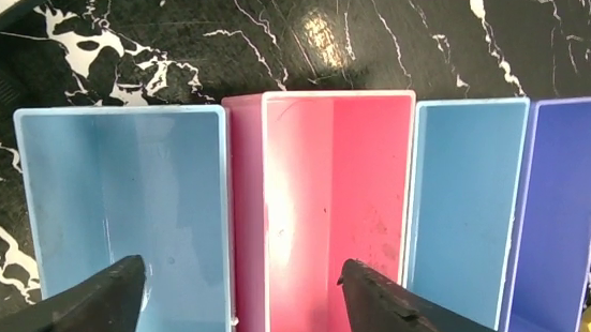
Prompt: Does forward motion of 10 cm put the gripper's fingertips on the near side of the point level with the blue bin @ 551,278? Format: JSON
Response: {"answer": false}

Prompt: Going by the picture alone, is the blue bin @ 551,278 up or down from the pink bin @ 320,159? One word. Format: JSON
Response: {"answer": "down"}

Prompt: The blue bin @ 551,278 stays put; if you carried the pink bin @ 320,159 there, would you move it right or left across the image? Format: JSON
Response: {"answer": "right"}

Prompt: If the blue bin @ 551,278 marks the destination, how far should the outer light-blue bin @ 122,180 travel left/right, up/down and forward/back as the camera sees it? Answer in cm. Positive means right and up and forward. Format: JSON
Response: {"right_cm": 27.7, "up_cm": -6.3, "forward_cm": 6.1}

